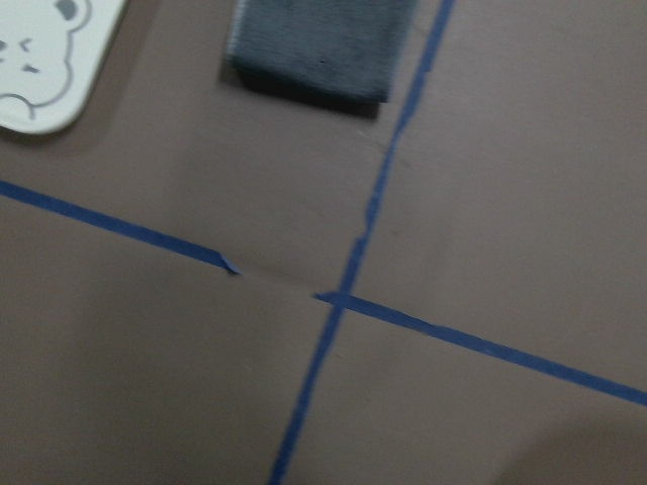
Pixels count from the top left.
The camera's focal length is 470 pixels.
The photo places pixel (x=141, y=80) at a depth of 33.0 cm.
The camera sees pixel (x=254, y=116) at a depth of 33.4 cm.
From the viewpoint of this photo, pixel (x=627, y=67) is 35.5 cm away.
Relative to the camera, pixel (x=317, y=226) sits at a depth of 33.3 cm.
